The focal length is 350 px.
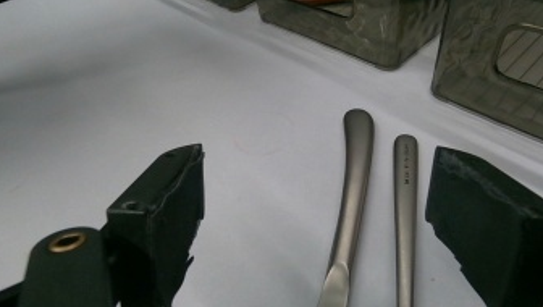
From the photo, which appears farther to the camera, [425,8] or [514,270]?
[425,8]

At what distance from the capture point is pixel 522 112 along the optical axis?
0.607 ft

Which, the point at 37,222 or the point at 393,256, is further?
the point at 37,222

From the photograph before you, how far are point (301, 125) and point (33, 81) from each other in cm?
26.0

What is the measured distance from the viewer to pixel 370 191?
7.29 inches

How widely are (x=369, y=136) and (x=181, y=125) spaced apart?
0.418 ft

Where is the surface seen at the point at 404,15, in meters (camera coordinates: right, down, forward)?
(0.087, -0.090, 0.223)

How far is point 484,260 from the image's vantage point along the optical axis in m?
0.076

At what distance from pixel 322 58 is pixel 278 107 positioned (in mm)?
63

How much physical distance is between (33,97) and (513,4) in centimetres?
35.1

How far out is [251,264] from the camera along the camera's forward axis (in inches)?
6.65

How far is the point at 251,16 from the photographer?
1.113ft

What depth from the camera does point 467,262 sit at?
82 mm

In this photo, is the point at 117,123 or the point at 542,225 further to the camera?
the point at 117,123

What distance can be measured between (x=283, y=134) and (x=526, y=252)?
16.6 centimetres

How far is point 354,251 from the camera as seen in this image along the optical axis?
0.163 m

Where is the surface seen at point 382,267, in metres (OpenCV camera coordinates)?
(0.050, 0.051, 0.157)

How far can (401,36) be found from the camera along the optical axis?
0.764 ft

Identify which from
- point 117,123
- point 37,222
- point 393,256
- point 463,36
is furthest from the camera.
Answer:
point 117,123

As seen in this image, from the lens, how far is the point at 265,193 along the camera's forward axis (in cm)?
19.5

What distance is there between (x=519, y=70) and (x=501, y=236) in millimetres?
209

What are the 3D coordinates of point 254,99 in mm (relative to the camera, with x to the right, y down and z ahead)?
(-12, -39, 253)

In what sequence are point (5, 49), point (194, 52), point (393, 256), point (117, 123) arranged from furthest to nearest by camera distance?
point (5, 49) > point (194, 52) > point (117, 123) > point (393, 256)
